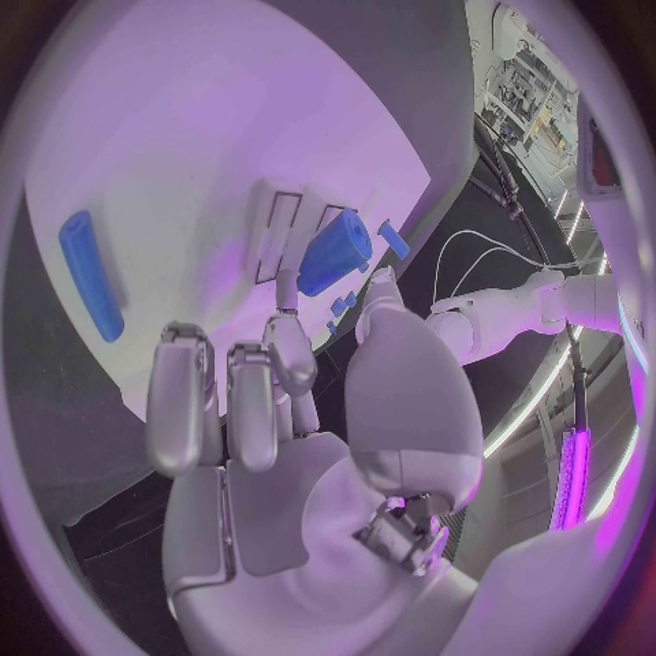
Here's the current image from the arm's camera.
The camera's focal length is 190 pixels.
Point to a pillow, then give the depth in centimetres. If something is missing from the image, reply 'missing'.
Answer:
missing
What distance is the blue cylinder near (334, 252) from the camera at? Report lengths in centimetres. If something is missing from the image, reply 'missing'.
Answer:
Approximately 11.5 centimeters
